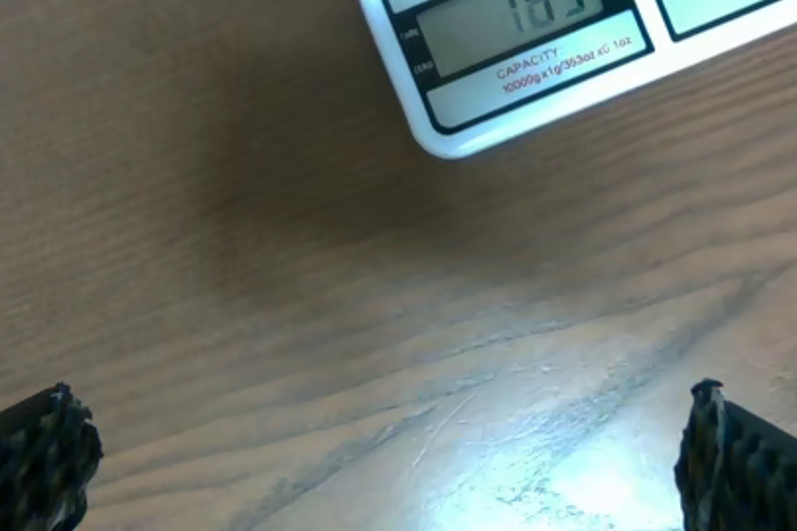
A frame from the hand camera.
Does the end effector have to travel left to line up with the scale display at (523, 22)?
no

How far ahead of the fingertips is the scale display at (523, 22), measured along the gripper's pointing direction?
11.9 cm

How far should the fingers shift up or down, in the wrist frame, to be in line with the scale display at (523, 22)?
3.9 cm up

